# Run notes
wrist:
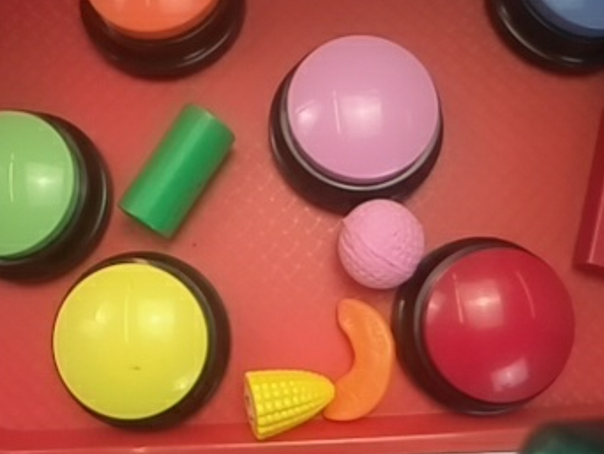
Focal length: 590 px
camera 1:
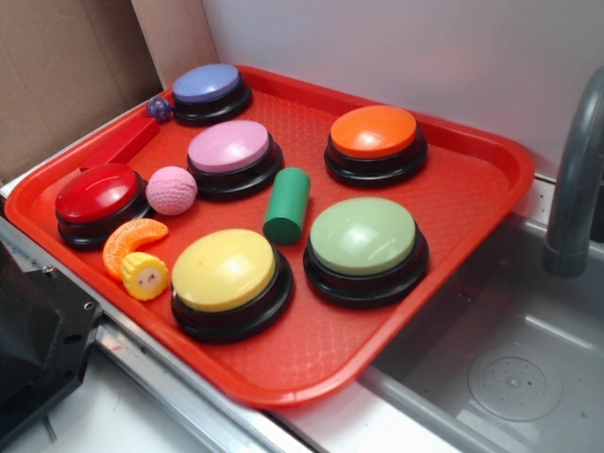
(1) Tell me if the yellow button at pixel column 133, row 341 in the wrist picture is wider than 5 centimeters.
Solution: yep
